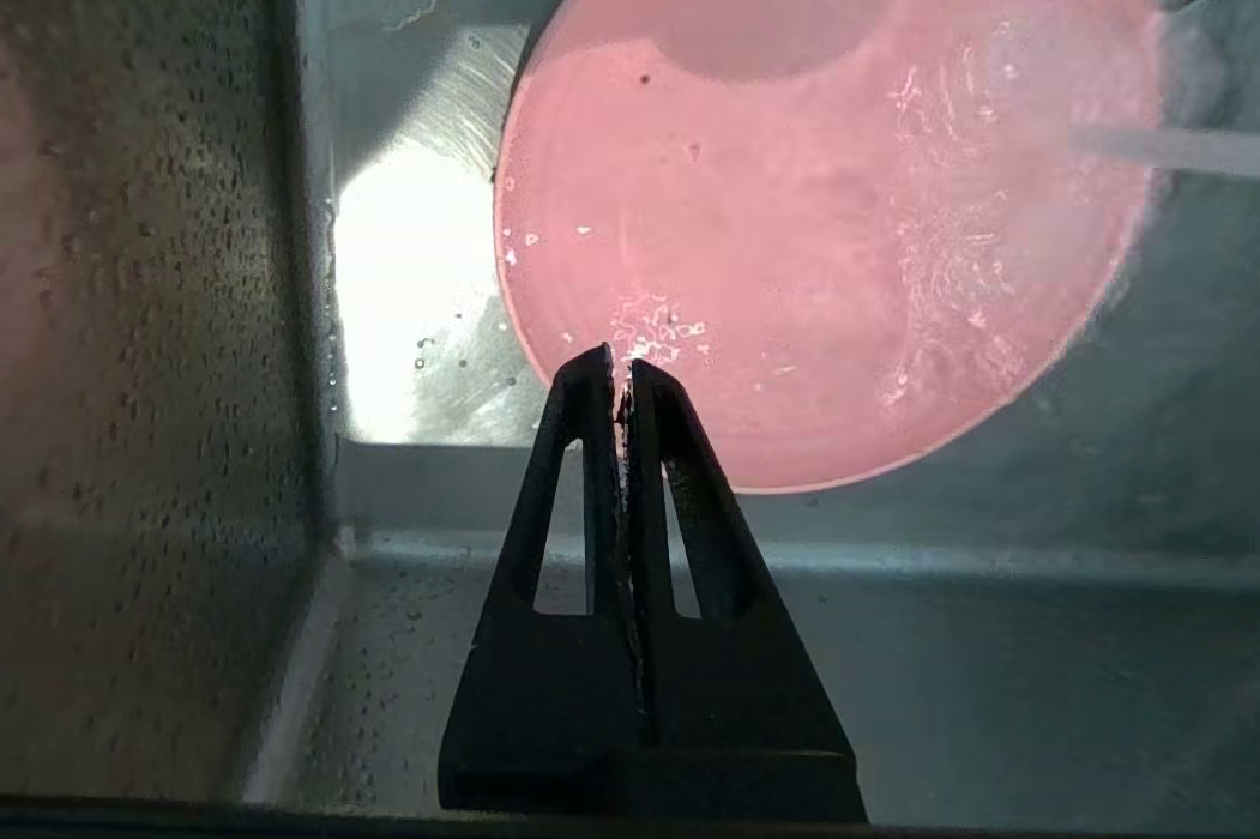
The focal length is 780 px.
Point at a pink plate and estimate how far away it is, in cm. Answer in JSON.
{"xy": [809, 217], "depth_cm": 24.6}
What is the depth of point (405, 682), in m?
0.272
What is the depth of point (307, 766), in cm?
24.5
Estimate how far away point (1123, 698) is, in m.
0.287
